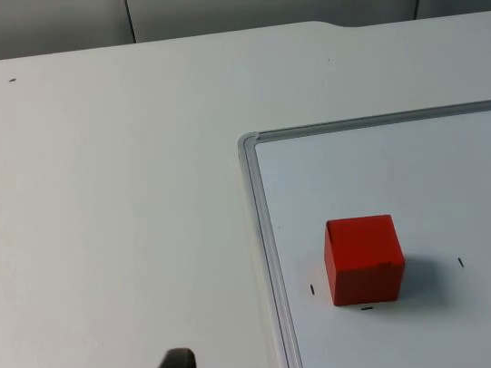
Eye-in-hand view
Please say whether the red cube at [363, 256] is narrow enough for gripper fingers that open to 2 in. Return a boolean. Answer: False
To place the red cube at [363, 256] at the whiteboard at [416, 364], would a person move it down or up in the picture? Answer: down
